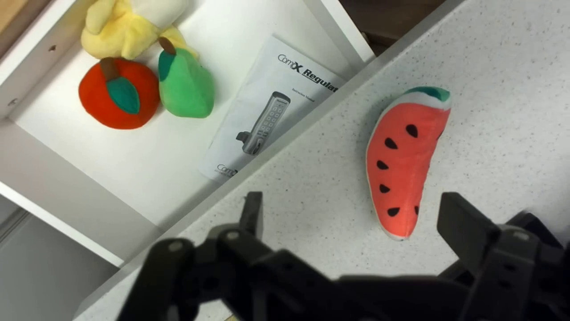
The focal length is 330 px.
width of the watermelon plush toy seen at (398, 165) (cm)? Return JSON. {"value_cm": 5.0}
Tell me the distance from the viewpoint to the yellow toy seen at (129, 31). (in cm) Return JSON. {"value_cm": 32.7}
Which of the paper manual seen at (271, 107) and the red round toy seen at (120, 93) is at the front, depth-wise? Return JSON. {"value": "red round toy"}
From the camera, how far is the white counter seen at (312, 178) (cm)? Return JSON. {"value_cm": 30.6}
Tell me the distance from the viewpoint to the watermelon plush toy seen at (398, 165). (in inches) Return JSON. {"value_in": 10.0}
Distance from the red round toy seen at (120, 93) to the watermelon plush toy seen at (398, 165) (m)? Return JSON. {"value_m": 0.286}
